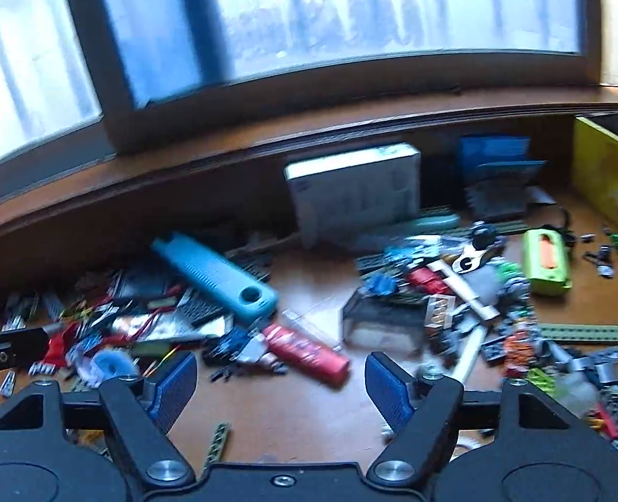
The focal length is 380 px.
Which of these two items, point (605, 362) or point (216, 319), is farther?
point (216, 319)

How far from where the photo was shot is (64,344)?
29.1 cm

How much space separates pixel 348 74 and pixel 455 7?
0.189 metres

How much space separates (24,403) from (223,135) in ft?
1.218

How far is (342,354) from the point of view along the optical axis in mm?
266

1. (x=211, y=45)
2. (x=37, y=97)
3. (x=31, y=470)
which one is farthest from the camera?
(x=37, y=97)

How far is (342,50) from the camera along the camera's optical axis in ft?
1.408

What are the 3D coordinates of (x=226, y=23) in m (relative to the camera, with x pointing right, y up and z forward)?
(-0.092, 0.270, 0.392)

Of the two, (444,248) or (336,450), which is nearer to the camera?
(336,450)

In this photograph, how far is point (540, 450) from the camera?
0.175 feet

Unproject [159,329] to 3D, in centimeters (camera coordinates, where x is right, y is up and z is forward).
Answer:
(-12.3, -6.5, 29.6)

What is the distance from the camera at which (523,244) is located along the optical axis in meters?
0.321

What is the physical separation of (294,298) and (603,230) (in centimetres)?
33.7

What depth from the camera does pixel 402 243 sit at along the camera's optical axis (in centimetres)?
34.3

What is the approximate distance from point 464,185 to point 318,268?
0.606 feet

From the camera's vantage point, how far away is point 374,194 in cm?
35.4

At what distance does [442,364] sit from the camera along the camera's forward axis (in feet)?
0.800

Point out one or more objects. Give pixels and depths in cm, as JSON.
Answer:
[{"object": "red tube", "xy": [311, 350], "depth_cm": 25.9}]
